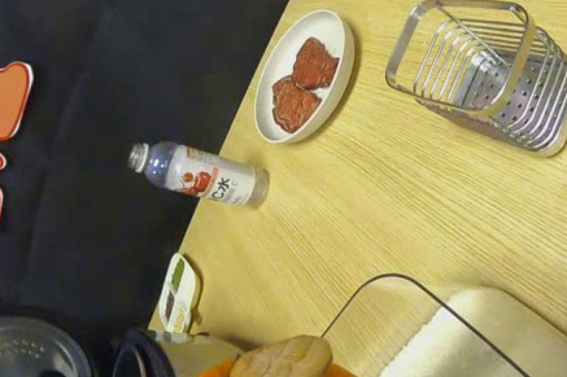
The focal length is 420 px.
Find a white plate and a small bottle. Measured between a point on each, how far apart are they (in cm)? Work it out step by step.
White plate: pixel (323, 26), depth ~ 52.1 cm
Small bottle: pixel (179, 169), depth ~ 50.9 cm
Offset in the image plane ~ 28.5 cm
Depth offset = 52.1 - 50.9 = 1.2 cm
Total distance = sqrt(offset in the image plane**2 + depth offset**2) = sqrt(28.5**2 + 1.2**2) = 28.5 cm
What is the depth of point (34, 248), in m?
0.757
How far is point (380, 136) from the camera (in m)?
0.398
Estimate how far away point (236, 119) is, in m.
0.759
